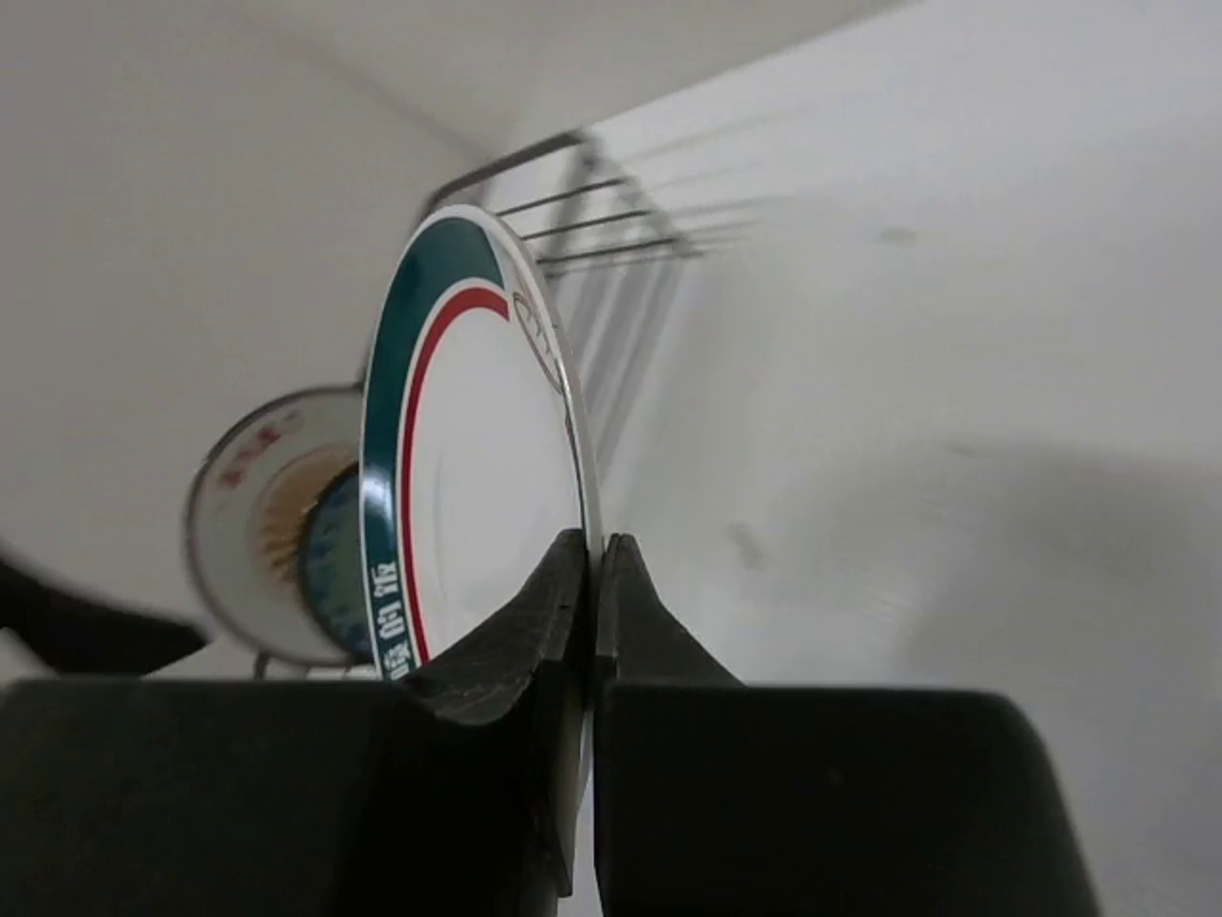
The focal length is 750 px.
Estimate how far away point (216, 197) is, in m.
0.720
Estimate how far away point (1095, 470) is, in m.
0.249
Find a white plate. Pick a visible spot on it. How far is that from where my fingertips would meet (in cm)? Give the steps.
Where the fingertips would meet: pixel (598, 549), depth ~ 14.9 cm
White plate: pixel (256, 488), depth ~ 50.4 cm
Ahead = object depth - fingertip depth = 50.4 - 14.9 = 35.5 cm
Right of the fingertips ~ -24.5 cm
Down from the fingertips ~ 0.4 cm
Straight-line distance = sqrt(ahead**2 + right**2 + down**2) = sqrt(35.5**2 + (-24.5)**2 + 0.4**2) = 43.1 cm
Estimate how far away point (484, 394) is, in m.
0.208
